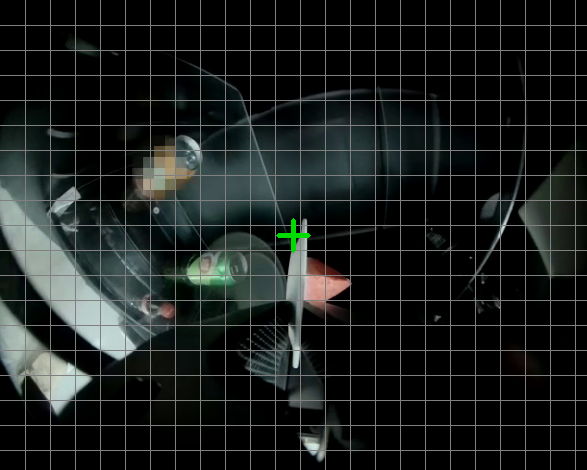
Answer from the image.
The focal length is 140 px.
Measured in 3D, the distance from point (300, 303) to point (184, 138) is ten inches.
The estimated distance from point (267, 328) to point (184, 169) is nine inches.
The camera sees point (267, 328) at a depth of three inches.
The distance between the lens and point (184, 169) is six inches.
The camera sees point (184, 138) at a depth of five inches.
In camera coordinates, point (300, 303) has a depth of four inches.
